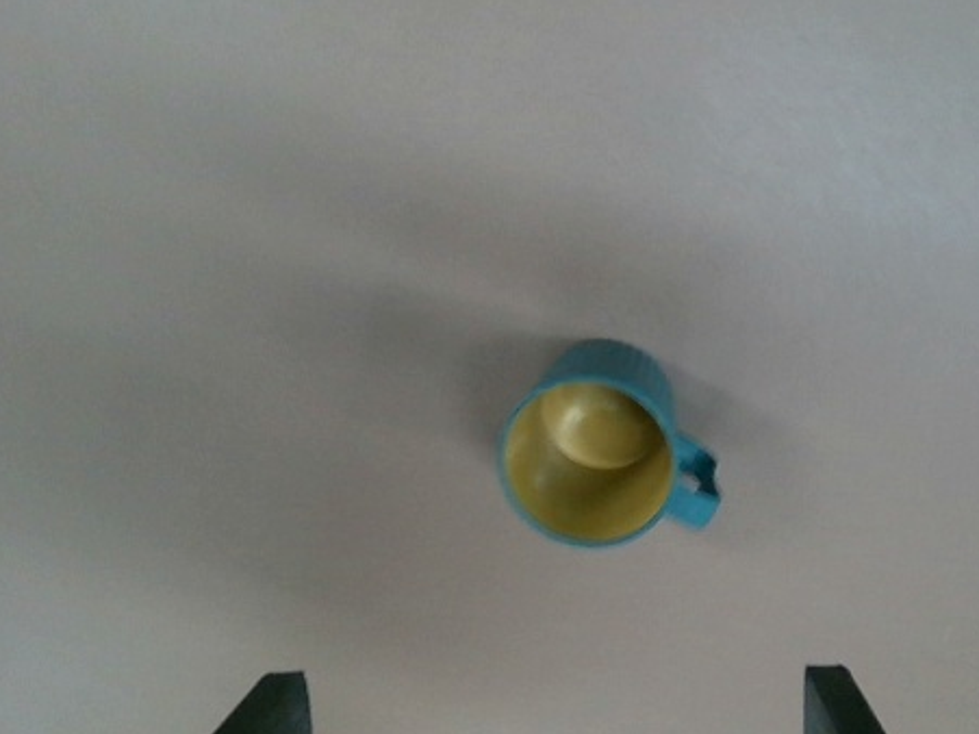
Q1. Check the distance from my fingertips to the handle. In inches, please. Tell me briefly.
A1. About 9.7 inches.

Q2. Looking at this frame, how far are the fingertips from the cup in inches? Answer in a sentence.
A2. It measures 12.2 inches.

